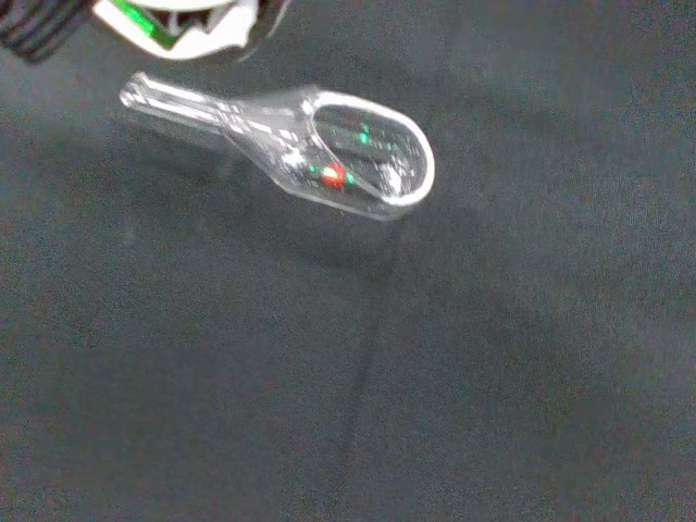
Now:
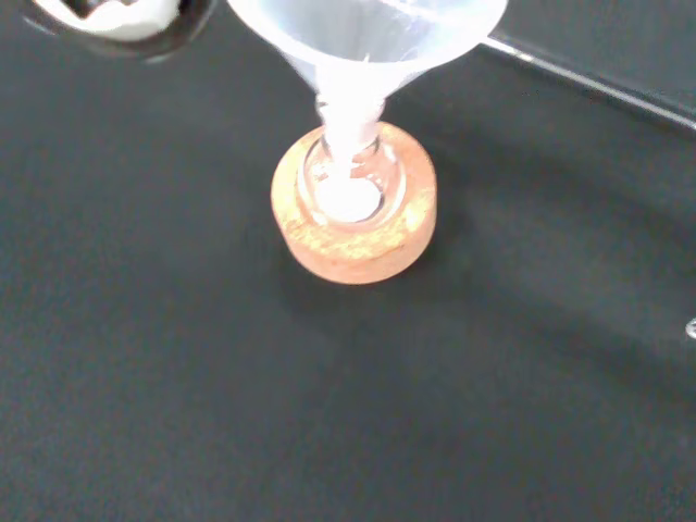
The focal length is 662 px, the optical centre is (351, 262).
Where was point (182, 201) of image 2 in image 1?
out of view
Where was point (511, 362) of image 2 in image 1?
out of view
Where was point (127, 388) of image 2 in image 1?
out of view
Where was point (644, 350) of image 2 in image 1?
[76, 144]
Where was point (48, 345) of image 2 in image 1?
out of view
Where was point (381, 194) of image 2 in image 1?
out of view
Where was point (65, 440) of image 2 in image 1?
out of view
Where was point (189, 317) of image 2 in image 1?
out of view
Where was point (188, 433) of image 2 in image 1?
out of view
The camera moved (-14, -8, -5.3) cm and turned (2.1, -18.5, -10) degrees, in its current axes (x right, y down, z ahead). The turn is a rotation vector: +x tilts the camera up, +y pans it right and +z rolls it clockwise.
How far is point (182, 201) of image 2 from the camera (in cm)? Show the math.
In image 1: out of view, so can't triangulate
Depth ≈ 35.3 cm
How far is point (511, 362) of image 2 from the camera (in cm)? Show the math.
In image 1: out of view, so can't triangulate
Depth ≈ 30.2 cm
